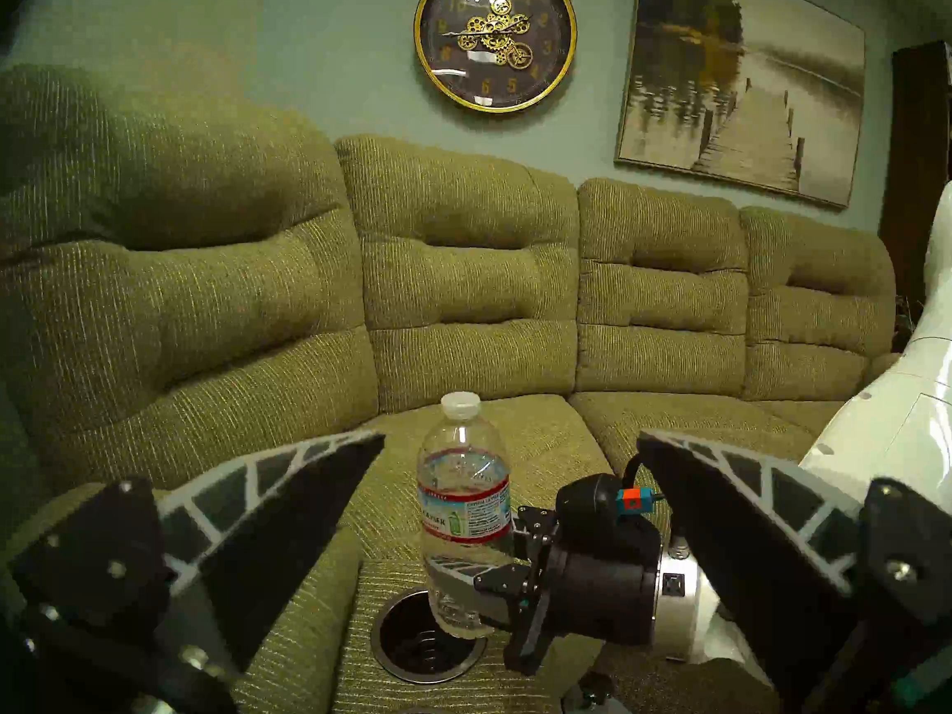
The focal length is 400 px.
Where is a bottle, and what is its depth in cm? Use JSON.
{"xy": [465, 483], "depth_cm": 26.6}
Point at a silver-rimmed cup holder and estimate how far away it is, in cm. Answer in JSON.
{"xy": [413, 648], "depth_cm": 33.6}
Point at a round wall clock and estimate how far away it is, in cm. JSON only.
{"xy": [494, 17], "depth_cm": 134.2}
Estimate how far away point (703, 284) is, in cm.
128.4
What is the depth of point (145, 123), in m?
0.441
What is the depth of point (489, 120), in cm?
148.5
